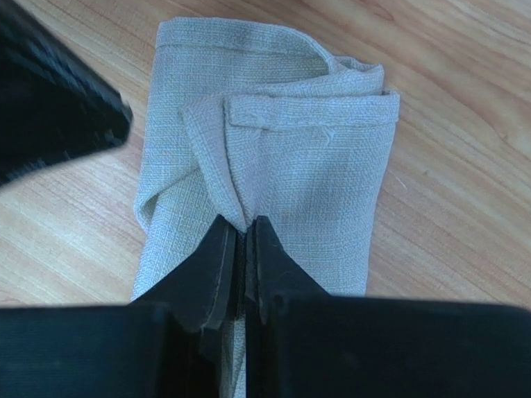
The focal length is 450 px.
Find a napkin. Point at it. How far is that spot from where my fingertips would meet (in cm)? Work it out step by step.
Where the fingertips would meet: pixel (237, 225), depth ≈ 14.9 cm
Napkin: pixel (301, 175), depth ≈ 14.9 cm
Forward = object depth - fingertip depth = 14.9 - 14.9 = 0.0 cm
Right of the fingertips ≈ 2.1 cm
Down from the fingertips ≈ -1.7 cm
Distance = √(forward² + right² + down²) = √(0.0² + 2.1² + (-1.7)²) = 2.7 cm
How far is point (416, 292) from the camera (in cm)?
18.2
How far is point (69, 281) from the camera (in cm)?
19.9
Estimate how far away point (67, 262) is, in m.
0.198
